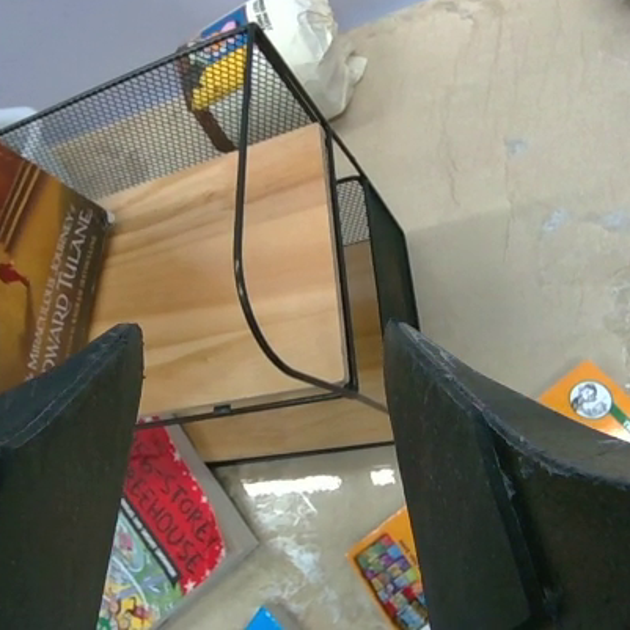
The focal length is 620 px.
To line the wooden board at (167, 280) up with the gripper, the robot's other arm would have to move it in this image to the right.
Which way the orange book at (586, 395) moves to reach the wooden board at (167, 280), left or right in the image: left.
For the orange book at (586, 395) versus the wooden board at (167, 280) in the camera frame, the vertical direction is down.
